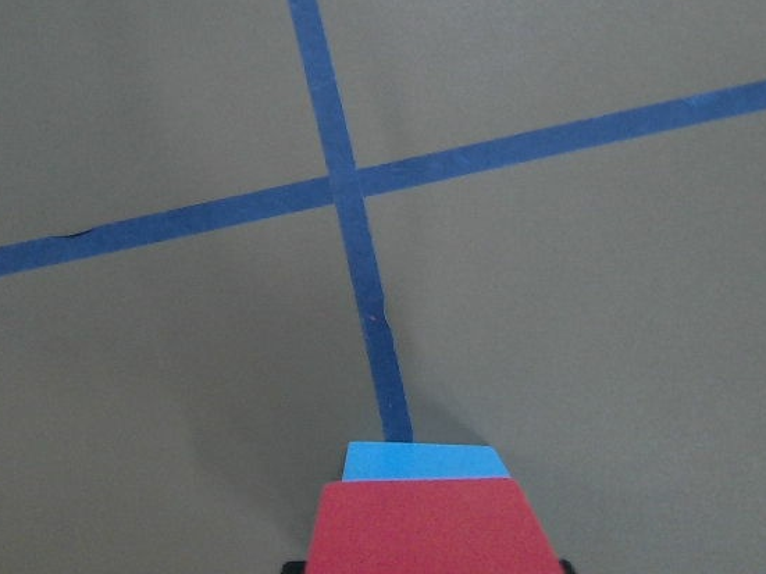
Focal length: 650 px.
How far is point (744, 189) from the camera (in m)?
0.22
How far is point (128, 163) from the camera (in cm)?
22.8
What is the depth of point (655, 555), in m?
0.22
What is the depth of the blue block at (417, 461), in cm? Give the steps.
Real size ≈ 5.0 cm
Edges: (346, 461), (501, 461)
Size in the image = 501 - 346 = 155 px
Distance = focal length × real size / size in the image = 650 × 5.0 / 155 = 21.0 cm
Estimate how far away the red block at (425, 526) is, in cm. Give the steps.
Real size ≈ 4.8 cm
Edges: (316, 526), (540, 526)
Size in the image = 540 - 316 = 224 px
Distance = focal length × real size / size in the image = 650 × 4.8 / 224 = 13.9 cm
